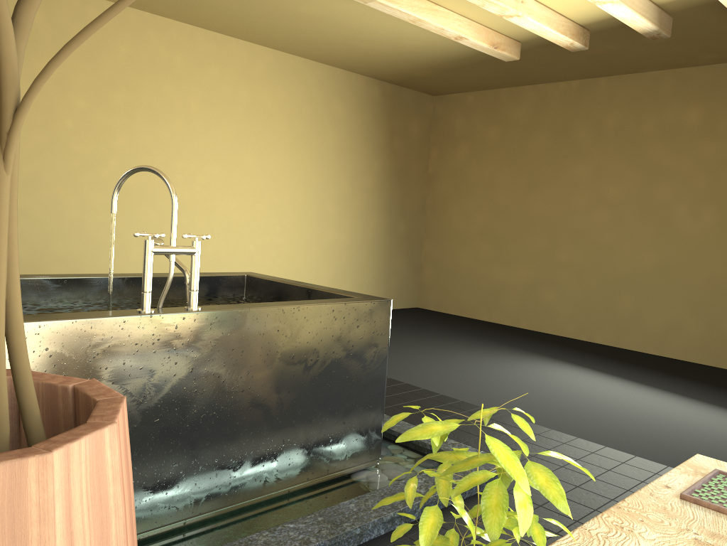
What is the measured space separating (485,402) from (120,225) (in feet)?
10.9

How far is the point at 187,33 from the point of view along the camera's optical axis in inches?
217

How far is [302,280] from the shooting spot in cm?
669

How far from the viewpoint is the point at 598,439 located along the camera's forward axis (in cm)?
337

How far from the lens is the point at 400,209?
7.64 meters

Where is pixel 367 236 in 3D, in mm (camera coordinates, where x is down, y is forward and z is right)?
(-312, 7290, 45)

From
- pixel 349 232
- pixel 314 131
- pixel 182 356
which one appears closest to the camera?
pixel 182 356

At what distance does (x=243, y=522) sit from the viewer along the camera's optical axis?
2176 mm

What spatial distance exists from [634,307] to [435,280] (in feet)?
8.09

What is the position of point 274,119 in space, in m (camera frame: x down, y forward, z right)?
(-1.42, 6.22, -0.88)

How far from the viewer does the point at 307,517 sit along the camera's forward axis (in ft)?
6.92

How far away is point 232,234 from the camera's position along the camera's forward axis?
6.02 metres

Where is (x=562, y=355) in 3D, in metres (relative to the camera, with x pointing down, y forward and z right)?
(0.82, 5.58, 1.77)

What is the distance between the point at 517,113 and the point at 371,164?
1716 millimetres

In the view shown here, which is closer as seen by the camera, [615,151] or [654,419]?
[654,419]

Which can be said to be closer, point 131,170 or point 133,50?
point 131,170

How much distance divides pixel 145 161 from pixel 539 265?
13.5 ft

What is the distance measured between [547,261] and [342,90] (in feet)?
9.43

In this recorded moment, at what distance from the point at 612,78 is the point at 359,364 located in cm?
494

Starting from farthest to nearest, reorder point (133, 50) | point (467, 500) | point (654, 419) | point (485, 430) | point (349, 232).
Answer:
point (349, 232), point (133, 50), point (654, 419), point (485, 430), point (467, 500)

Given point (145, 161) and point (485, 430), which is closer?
point (485, 430)

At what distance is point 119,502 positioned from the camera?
33 centimetres

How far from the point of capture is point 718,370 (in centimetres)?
545
